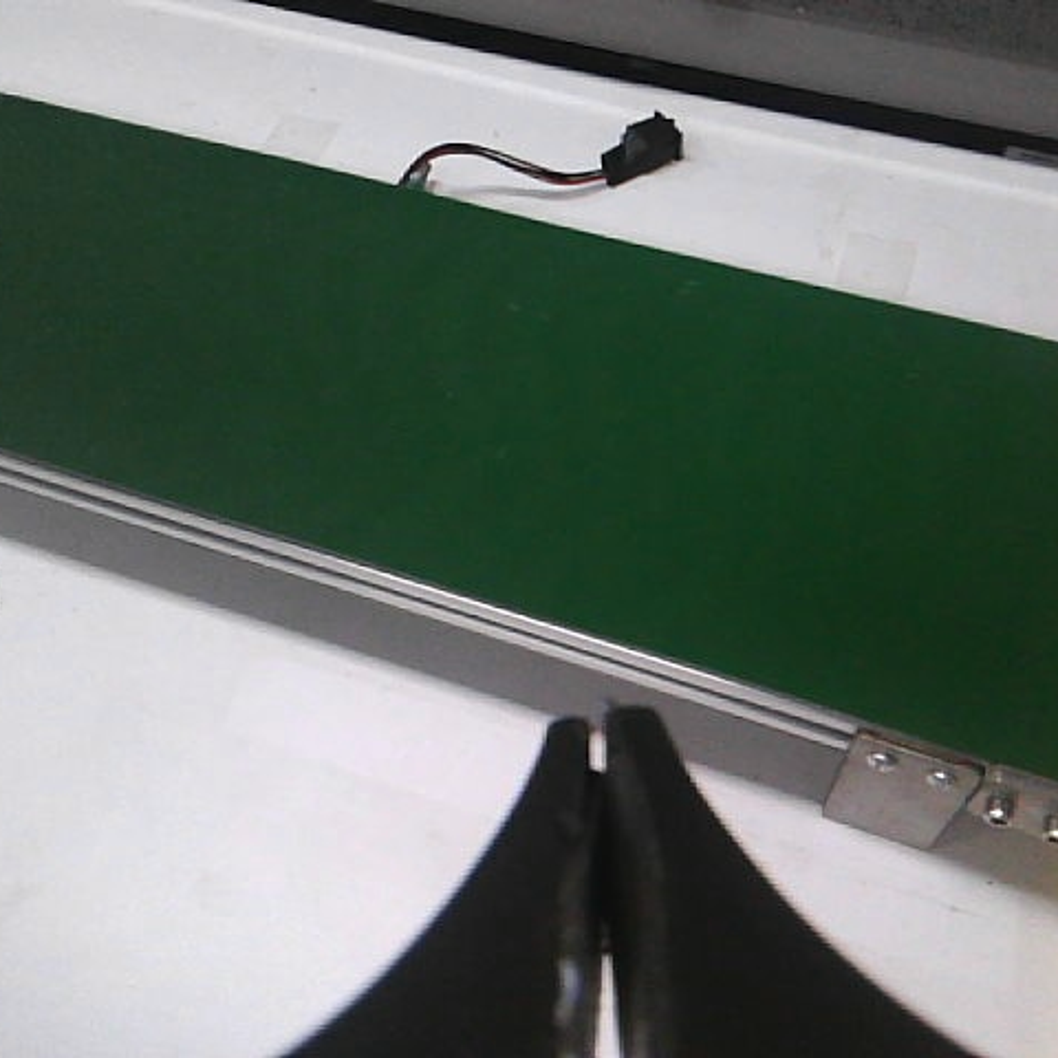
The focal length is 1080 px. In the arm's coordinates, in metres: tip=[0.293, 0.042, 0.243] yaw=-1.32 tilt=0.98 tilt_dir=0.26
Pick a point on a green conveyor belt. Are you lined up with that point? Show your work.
Green conveyor belt: at (1001, 545)
Going straight down, the gripper lands at: (630, 1056)
Offset right in the picture ≈ 0.111 m
Offset up in the picture ≈ 0.130 m
Picture right, in the arm's axes = (cos(yaw), sin(yaw)) = (cos(-1.32), sin(-1.32)) = (0.248, -0.969)
Picture up, in the arm's axes = (-sin(yaw), cos(yaw)) = (0.969, 0.248)
Move = offset right × picture right + offset up × picture up = 0.111 × (0.248, -0.969) + 0.130 × (0.969, 0.248) = (0.153, -0.075) m
New position = tip + move = (0.293, 0.042) + (0.153, -0.075) = (0.446, -0.033) m
Distance to move = √(0.153² + (-0.075)²) = 0.170 m
Lined up (within 0.02 m)? 0.170 ≥ 0.02, so no
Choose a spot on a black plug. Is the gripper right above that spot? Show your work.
Black plug: at (649, 144)
Going straight down, the gripper lands at: (630, 1056)
Offset right in the picture ≈ 0.019 m
Offset up in the picture ≈ 0.383 m
Picture right, in the arm's axes = (cos(yaw), sin(yaw)) = (cos(-1.32), sin(-1.32)) = (0.248, -0.969)
Picture up, in the arm's axes = (-sin(yaw), cos(yaw)) = (0.969, 0.248)
Move = offset right × picture right + offset up × picture up = 0.019 × (0.248, -0.969) + 0.383 × (0.969, 0.248) = (0.376, 0.077) m
New position = tip + move = (0.293, 0.042) + (0.376, 0.077) = (0.669, 0.119) m
Distance to move = √(0.376² + 0.077²) = 0.384 m
Lined up (within 0.02 m)? 0.384 ≥ 0.02, so no
